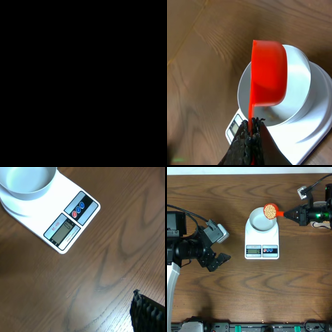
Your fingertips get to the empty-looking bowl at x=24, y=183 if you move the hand eight centimetres left, six centimetres up and twenty-eight centimetres forward.
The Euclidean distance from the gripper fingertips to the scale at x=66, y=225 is twenty-five centimetres.
